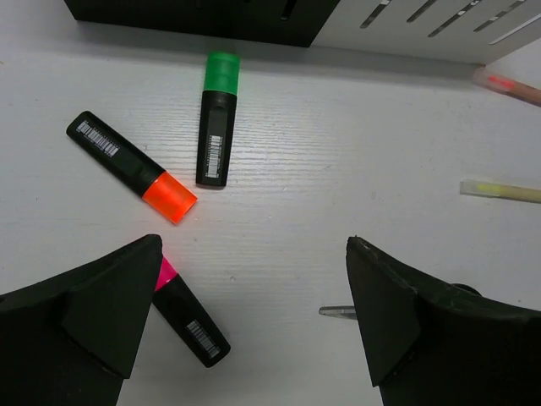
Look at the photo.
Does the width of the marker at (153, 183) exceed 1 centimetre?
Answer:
yes
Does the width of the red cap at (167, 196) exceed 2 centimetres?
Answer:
yes
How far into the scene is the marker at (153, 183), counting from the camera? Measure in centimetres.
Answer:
around 24.3 centimetres
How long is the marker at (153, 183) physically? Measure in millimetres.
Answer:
around 104 millimetres
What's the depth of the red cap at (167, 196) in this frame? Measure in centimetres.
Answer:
around 24.5 centimetres
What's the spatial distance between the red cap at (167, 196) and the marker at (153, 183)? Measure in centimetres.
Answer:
around 1.4 centimetres
